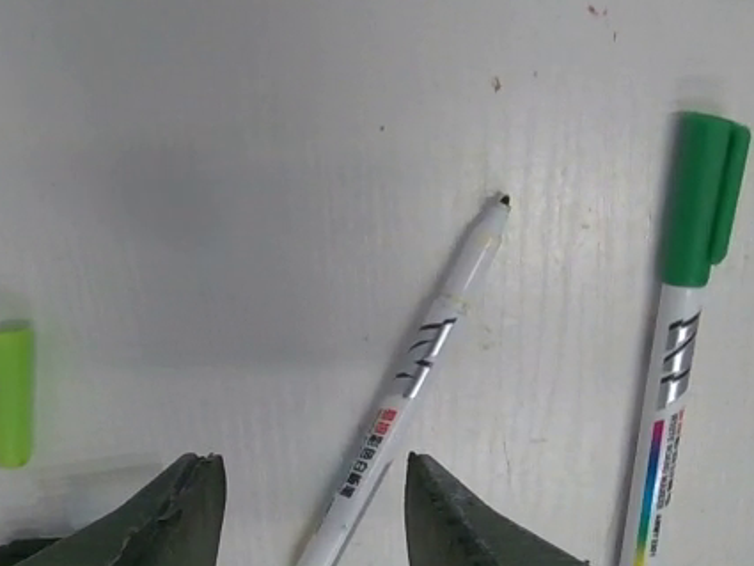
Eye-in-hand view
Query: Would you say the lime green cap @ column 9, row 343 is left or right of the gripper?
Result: left
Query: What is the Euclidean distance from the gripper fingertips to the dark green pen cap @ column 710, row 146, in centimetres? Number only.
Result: 12.3
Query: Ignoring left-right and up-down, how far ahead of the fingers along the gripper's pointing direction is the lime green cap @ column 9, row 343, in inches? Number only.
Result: 1.9
